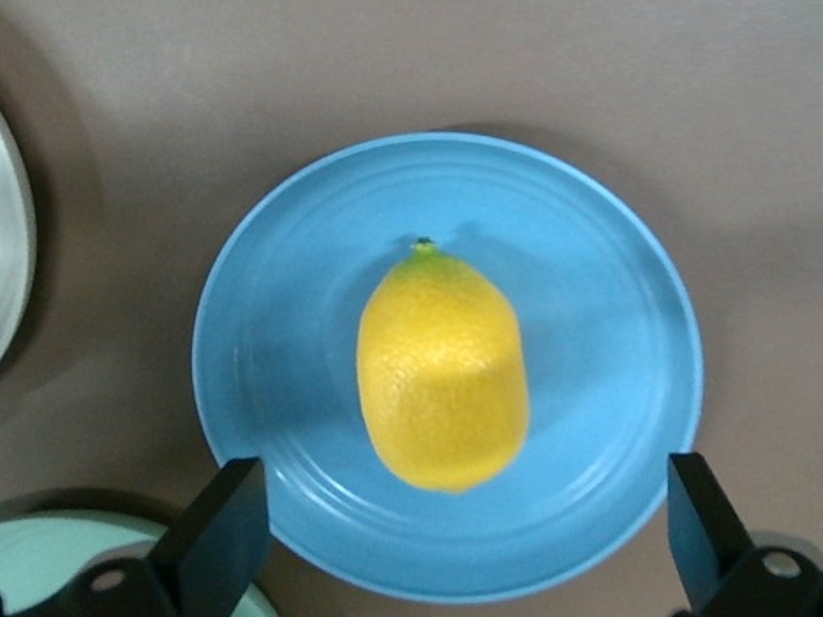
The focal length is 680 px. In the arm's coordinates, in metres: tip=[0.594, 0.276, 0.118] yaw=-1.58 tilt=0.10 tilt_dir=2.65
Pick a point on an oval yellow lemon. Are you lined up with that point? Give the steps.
Oval yellow lemon: at (443, 371)
Going straight down, the gripper lands at: (488, 356)
Offset right in the image: about -0.014 m
Offset up in the image: about -0.002 m
Image right, in the arm's axes = (cos(yaw), sin(yaw)) = (cos(-1.58), sin(-1.58)) = (-0.009, -1.000)
Image up, in the arm's axes = (-sin(yaw), cos(yaw)) = (1.000, -0.009)
Move = offset right * image right + offset up * image up = -0.014 * (-0.009, -1.000) + (-0.002) * (1.000, -0.009) = (-0.002, 0.014) m
Target = tip + move = (0.594, 0.276) + (-0.002, 0.014) = (0.592, 0.290) m
Distance to move = sqrt((-0.002)^2 + 0.014^2) = 0.014 m
Lined up (within 0.02 m)? 0.014 < 0.02, so yes
